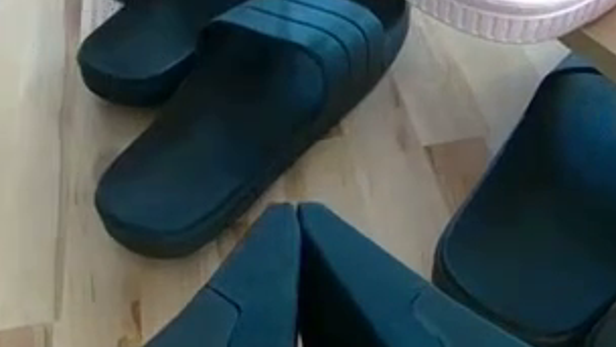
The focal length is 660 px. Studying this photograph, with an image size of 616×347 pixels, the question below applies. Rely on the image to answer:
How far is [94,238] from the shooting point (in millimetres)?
374

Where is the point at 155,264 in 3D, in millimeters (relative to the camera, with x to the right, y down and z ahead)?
(-85, 50, 362)

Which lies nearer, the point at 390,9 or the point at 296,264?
the point at 296,264

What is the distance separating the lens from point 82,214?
0.384 meters

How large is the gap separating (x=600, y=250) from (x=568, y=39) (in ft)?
0.391

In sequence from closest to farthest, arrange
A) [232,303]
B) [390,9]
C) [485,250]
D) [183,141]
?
[232,303], [485,250], [183,141], [390,9]

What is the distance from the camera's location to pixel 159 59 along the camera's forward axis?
16.62 inches

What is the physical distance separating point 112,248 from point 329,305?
0.310 metres

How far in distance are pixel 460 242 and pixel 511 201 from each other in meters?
0.036

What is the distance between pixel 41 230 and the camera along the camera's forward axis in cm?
37.9

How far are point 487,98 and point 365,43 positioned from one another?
86 mm

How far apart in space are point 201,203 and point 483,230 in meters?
0.144

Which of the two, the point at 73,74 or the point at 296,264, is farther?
the point at 73,74

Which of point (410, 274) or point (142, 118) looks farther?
point (142, 118)

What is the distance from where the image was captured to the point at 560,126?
367 mm

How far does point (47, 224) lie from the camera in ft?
1.249

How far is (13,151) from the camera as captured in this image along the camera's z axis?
1.367 feet

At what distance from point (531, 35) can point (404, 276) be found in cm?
17.8

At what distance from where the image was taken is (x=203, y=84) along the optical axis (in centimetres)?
40.6

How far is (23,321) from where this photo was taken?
34.6cm

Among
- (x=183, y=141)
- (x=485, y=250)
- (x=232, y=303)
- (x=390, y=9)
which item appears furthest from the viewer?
(x=390, y=9)

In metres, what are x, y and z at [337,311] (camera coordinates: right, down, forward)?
(0.003, 0.016, 0.079)

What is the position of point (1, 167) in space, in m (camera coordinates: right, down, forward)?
(-0.199, -0.004, 0.409)
